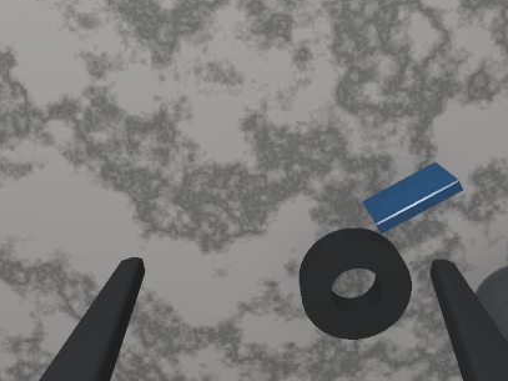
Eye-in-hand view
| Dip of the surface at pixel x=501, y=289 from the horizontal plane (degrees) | 84 degrees |
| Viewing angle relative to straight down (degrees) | 19 degrees |
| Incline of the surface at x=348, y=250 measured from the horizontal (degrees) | 0 degrees |
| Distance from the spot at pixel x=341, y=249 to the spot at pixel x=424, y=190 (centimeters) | 6 centimeters |
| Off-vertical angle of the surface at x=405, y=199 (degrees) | 0 degrees |
